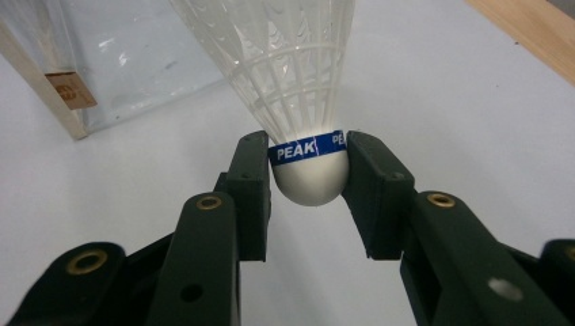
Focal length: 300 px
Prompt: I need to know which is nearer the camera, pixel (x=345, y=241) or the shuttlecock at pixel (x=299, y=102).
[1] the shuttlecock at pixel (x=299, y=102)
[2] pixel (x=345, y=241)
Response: [1] the shuttlecock at pixel (x=299, y=102)

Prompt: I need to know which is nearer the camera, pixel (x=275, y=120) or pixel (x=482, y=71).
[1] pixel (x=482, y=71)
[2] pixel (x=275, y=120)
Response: [2] pixel (x=275, y=120)

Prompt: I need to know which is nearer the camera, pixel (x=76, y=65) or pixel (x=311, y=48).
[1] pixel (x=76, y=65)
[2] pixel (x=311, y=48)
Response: [2] pixel (x=311, y=48)

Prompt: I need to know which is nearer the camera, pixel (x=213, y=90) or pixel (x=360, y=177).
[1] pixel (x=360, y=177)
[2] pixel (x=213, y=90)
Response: [1] pixel (x=360, y=177)

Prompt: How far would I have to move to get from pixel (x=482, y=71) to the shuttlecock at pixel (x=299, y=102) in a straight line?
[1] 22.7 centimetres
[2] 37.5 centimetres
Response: [1] 22.7 centimetres

